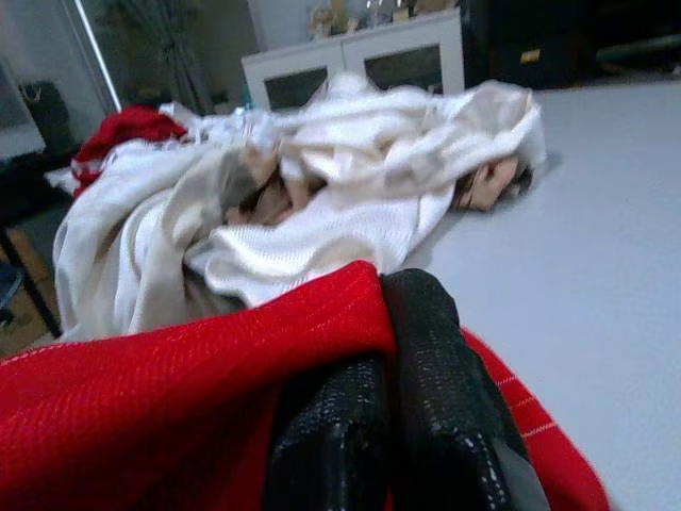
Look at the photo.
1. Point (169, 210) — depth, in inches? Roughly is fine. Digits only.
13
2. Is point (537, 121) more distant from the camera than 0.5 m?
No
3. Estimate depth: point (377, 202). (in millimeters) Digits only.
310
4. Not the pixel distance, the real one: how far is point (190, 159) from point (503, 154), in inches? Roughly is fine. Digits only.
12
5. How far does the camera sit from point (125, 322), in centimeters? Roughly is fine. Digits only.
37
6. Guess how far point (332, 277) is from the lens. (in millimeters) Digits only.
83
